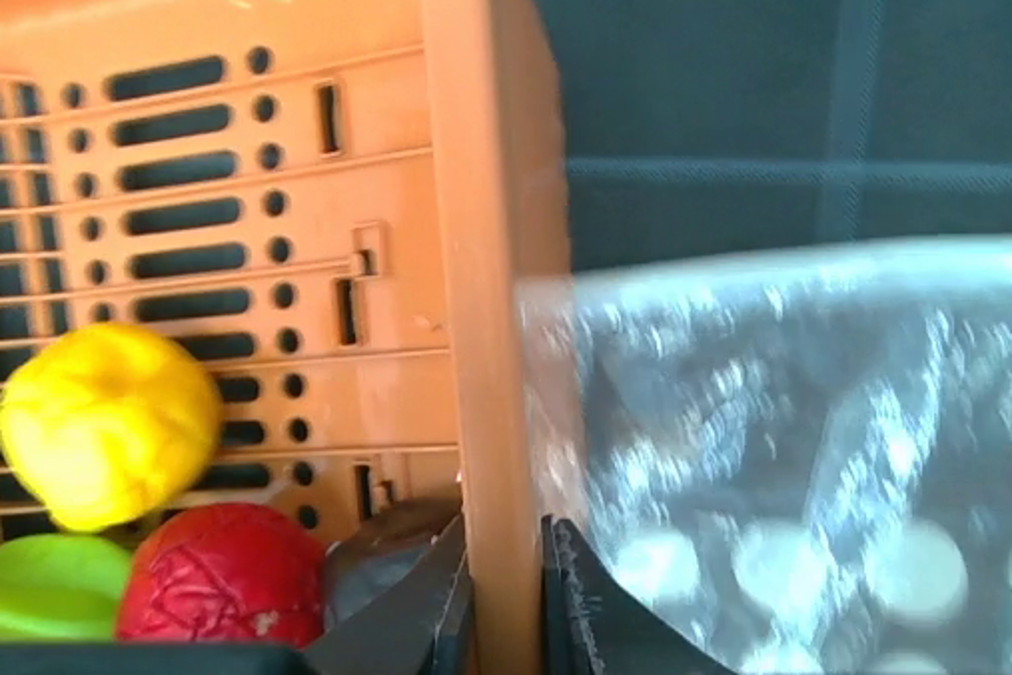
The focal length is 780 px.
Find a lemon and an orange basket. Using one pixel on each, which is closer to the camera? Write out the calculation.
Lemon: pixel (108, 424), depth ≈ 22.9 cm
Orange basket: pixel (290, 166), depth ≈ 25.2 cm
Compare the depths: 22.9 < 25.2
Answer: lemon
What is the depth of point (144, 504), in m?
0.24
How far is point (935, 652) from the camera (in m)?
0.25
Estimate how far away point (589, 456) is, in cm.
26.9
